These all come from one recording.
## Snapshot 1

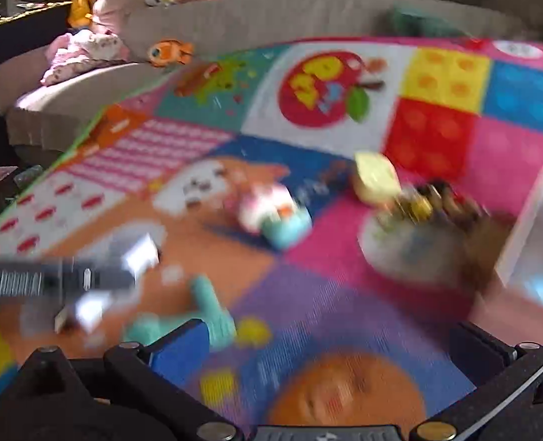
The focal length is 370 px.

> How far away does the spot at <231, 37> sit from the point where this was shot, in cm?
Around 131.0 centimeters.
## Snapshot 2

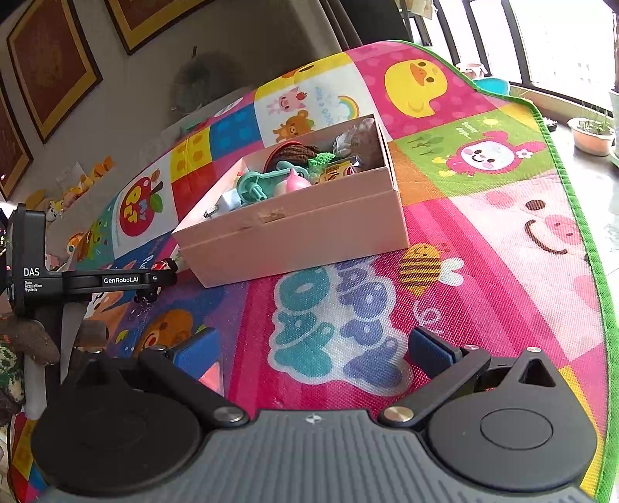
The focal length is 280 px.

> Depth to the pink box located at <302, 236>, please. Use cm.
The pink box located at <302, 236> sits about 21.7 centimeters away.
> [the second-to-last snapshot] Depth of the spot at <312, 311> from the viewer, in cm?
Maybe 23.6 centimeters.
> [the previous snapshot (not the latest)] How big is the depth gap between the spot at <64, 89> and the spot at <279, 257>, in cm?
106.8 centimeters more distance.
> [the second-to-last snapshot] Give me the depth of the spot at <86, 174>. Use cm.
I'd say 46.4 centimeters.
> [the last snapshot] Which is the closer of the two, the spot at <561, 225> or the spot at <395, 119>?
The spot at <561, 225> is the nearer one.
